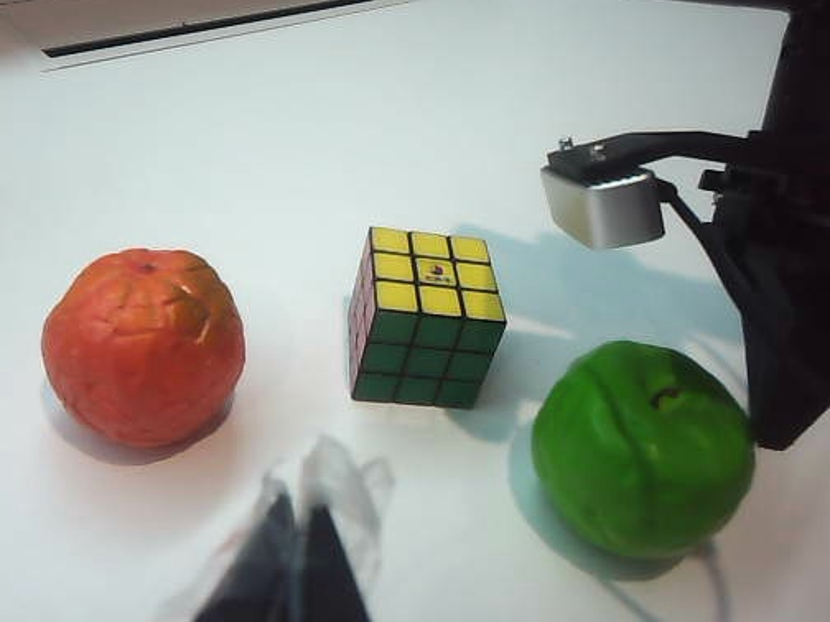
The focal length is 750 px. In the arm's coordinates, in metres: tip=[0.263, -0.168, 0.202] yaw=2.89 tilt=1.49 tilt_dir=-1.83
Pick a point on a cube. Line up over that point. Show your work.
Cube: at (427, 316)
Going straight down, the gripper lands: below the image
Error right in the image: about 0.046 m
Error up in the image: about 0.180 m
Image right, in the arm's axes = (cos(yaw), sin(yaw)) = (cos(2.89), sin(2.89)) = (-0.969, 0.249)
Image up, in the arm's axes = (-sin(yaw), cos(yaw)) = (-0.249, -0.969)
Move = error right * image right + error up * image up = 0.046 * (-0.969, 0.249) + 0.180 * (-0.249, -0.969) = (-0.089, -0.163) m
Target = tip + move = (0.263, -0.168) + (-0.089, -0.163) = (0.174, -0.331) m
Length of the move = sqrt((-0.089)^2 + (-0.163)^2) = 0.186 m
Already lined up (within 0.02 m)? 0.186 >= 0.02, so no
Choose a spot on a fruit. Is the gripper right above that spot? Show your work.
Fruit: at (142, 341)
Going straight down, the gripper lands: below the image
Error right in the image: about -0.059 m
Error up in the image: about 0.137 m
Image right, in the arm's axes = (cos(yaw), sin(yaw)) = (cos(2.89), sin(2.89)) = (-0.969, 0.249)
Image up, in the arm's axes = (-sin(yaw), cos(yaw)) = (-0.249, -0.969)
Move = error right * image right + error up * image up = -0.059 * (-0.969, 0.249) + 0.137 * (-0.249, -0.969) = (0.023, -0.147) m
Target = tip + move = (0.263, -0.168) + (0.023, -0.147) = (0.286, -0.315) m
Length of the move = sqrt(0.023^2 + (-0.147)^2) = 0.149 m
Lined up (within 0.02 m)? 0.149 >= 0.02, so no
